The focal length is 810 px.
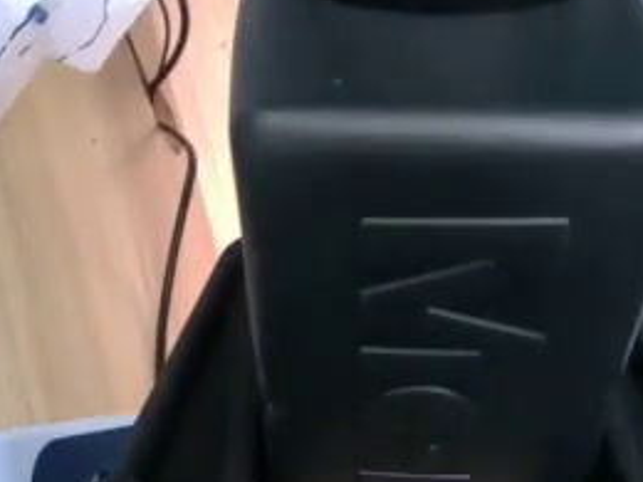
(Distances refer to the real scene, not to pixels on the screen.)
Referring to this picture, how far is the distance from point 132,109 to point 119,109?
0.019m

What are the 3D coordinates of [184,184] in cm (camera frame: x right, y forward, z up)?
(-8.4, 50.7, 3.4)

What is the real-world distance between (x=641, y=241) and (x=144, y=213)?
0.378m

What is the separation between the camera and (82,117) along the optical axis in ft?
1.266

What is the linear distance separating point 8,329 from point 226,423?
195 mm

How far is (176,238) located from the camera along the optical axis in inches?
17.76

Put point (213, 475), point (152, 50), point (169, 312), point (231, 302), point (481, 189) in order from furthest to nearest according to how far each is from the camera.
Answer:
point (152, 50) → point (169, 312) → point (231, 302) → point (213, 475) → point (481, 189)

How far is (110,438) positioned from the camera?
0.167 meters

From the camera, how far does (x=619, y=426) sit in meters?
0.084

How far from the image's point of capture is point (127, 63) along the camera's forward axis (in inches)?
18.76

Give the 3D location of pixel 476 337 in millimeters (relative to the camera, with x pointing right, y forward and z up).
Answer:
(13, 67, -8)

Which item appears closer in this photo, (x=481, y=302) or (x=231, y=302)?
(x=481, y=302)

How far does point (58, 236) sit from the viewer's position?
316 millimetres

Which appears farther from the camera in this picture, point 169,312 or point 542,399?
point 169,312

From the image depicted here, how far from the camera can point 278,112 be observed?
0.182 ft

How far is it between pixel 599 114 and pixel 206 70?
529 millimetres

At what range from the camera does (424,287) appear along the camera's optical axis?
63 millimetres

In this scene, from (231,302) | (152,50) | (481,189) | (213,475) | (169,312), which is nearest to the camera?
(481,189)

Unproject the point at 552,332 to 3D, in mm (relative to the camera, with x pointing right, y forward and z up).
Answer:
(19, 66, -8)

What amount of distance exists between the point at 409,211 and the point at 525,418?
0.028 metres

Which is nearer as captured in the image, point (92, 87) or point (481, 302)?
point (481, 302)

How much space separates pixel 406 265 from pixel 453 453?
26mm

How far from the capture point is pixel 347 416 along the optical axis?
75 millimetres
